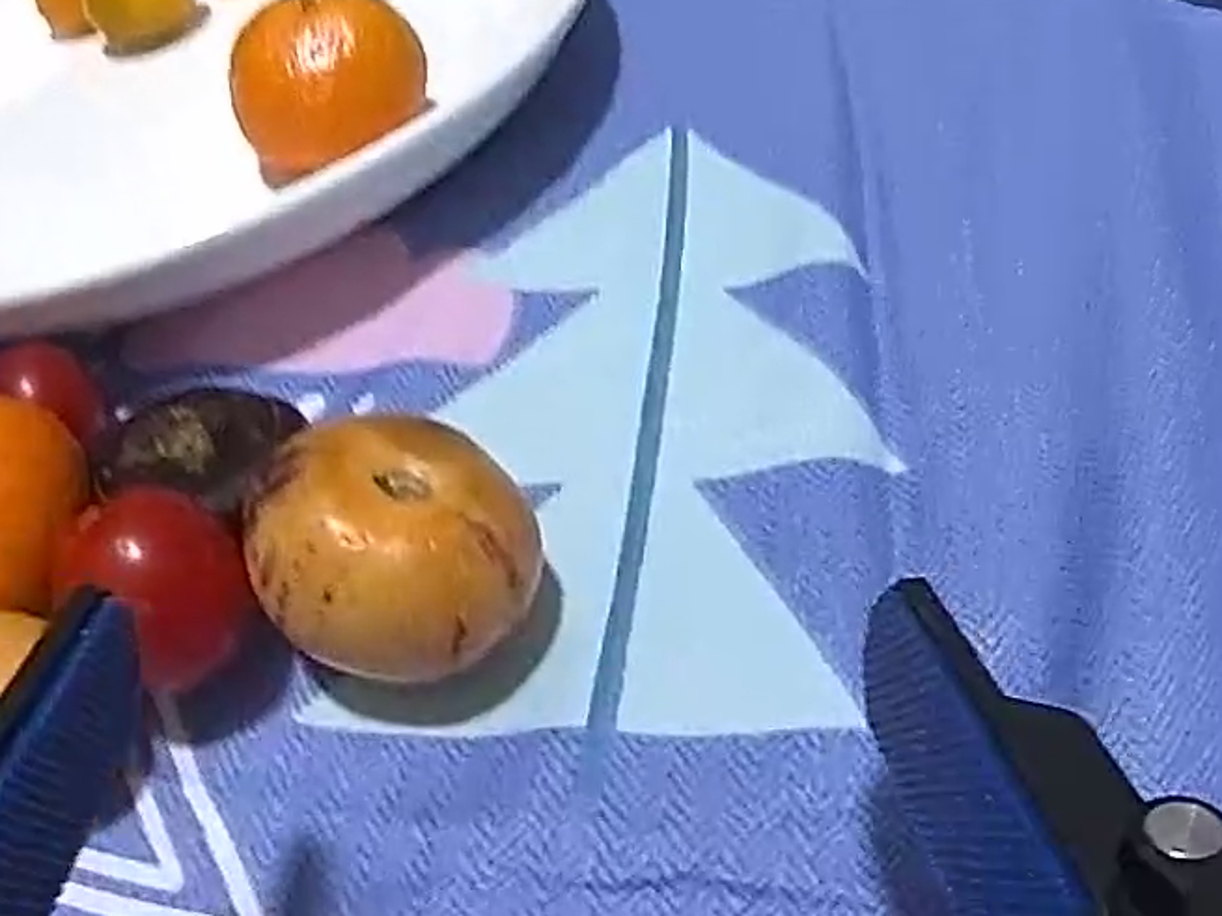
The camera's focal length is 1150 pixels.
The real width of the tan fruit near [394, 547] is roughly 0.043 m.
